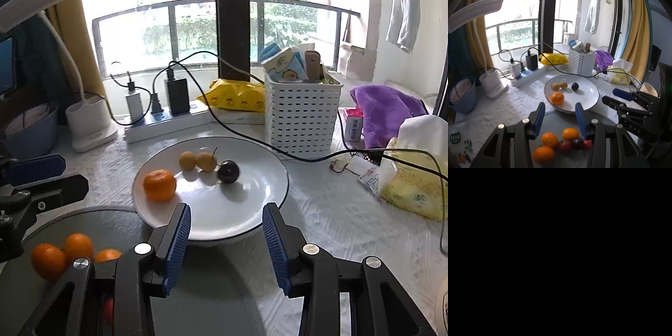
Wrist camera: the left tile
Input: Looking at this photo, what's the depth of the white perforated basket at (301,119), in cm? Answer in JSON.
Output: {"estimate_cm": 27}
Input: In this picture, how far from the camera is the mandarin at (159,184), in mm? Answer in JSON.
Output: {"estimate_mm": 225}
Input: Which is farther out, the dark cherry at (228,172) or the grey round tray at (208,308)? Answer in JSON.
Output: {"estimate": "dark cherry"}
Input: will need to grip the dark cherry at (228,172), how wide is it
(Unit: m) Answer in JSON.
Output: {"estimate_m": 0.03}
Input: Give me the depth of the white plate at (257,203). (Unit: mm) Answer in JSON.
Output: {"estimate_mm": 230}
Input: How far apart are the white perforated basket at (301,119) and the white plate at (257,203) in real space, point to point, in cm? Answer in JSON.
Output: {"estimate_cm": 12}
